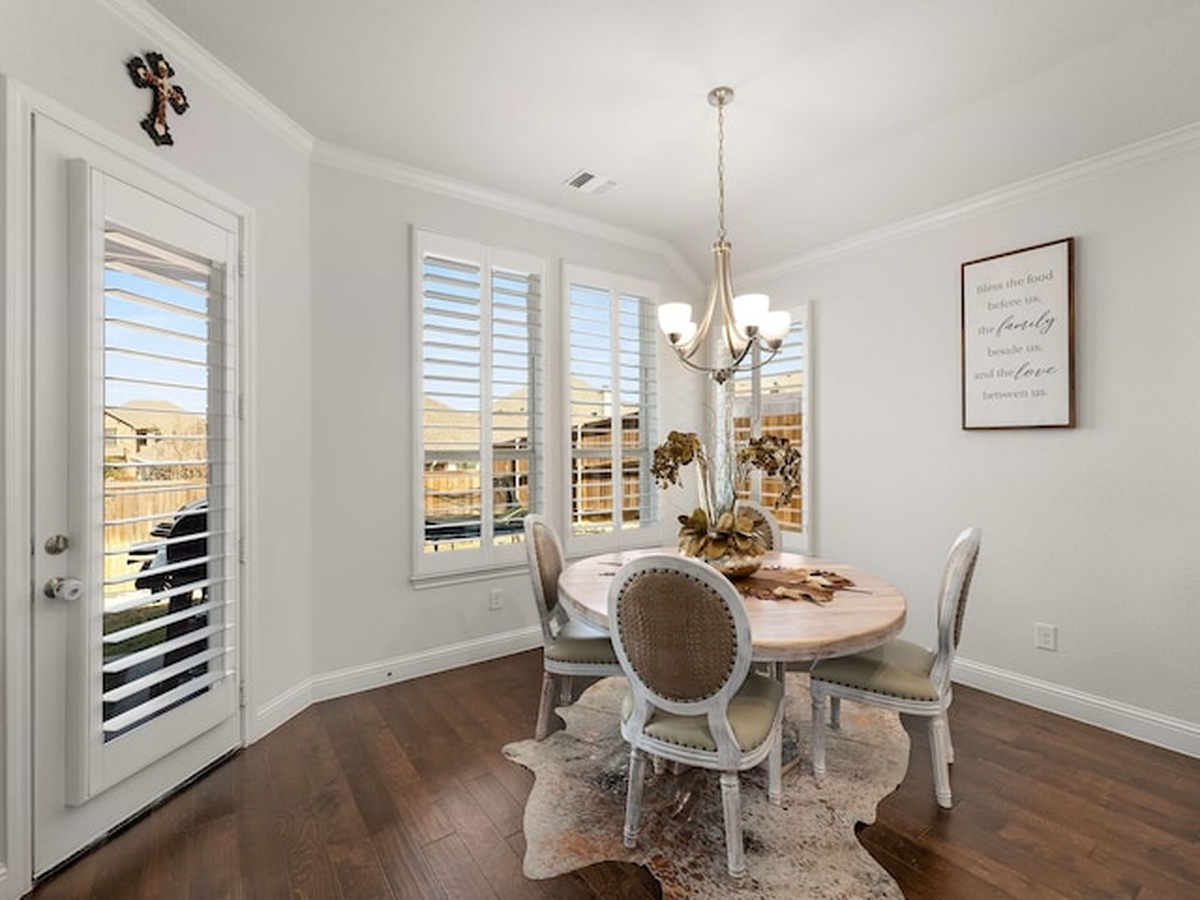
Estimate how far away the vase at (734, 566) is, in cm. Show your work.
Opposite edges: (707, 561), (763, 557)
Real span ≈ 23.5 cm
Span in the image = √((763 - 707)² + (561 - 557)²) = 56 px
Focal length ≈ 580 px
Distance = focal length × real span / span in the image = 580 × 23.5 / 56 = 243.4 cm
